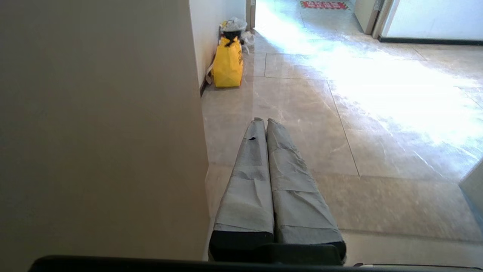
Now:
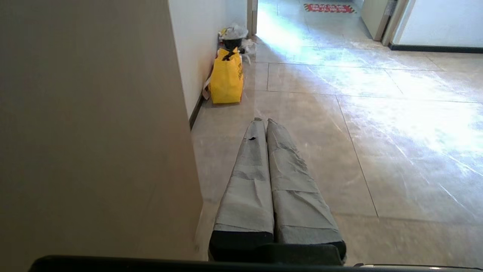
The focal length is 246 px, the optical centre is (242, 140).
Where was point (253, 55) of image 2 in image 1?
[252, 46]
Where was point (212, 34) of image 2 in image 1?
[214, 26]
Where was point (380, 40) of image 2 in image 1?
[370, 34]
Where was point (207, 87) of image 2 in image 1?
[210, 72]
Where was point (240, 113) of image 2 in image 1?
[240, 95]
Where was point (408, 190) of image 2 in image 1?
[386, 156]
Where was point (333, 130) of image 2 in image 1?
[323, 109]
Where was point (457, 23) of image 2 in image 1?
[440, 17]
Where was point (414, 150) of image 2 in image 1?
[394, 125]
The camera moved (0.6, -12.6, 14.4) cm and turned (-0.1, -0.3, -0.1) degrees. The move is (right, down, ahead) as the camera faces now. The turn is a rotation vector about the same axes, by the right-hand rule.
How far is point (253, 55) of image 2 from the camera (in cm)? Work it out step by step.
In image 1: (252, 46)
Lens distortion: small
Corrected for the turn = (252, 46) rotated by (0.1, 0.3, 0.1) degrees = (253, 46)
Shift in y = 46 - 55 = -9 px, too small to triangulate
Estimated depth ≈ 193.0 cm
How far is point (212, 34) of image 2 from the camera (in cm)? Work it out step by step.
In image 1: (214, 26)
Lens distortion: small
Corrected for the turn = (214, 26) rotated by (0.1, 0.3, 0.1) degrees = (215, 25)
Shift in y = 25 - 34 = -9 px, too small to triangulate
Estimated depth ≈ 158.0 cm
